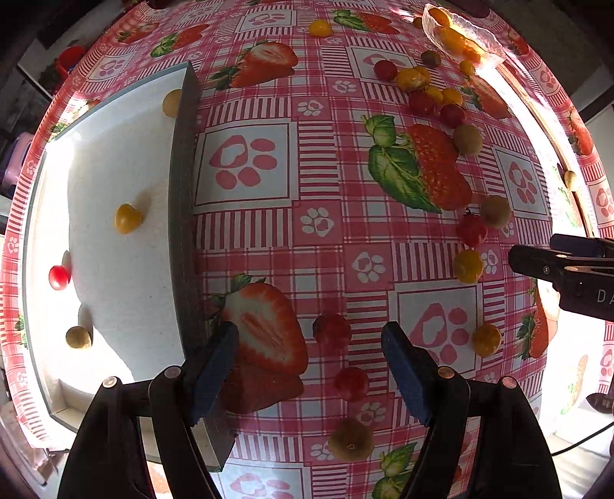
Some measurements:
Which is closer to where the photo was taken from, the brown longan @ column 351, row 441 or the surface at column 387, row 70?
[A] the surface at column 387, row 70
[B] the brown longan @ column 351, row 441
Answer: [B] the brown longan @ column 351, row 441
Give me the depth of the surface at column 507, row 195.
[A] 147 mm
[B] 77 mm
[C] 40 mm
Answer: [A] 147 mm
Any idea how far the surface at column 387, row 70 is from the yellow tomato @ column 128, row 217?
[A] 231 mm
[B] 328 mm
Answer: [A] 231 mm
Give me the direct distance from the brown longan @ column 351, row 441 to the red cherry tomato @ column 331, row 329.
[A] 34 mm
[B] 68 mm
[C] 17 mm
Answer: [B] 68 mm
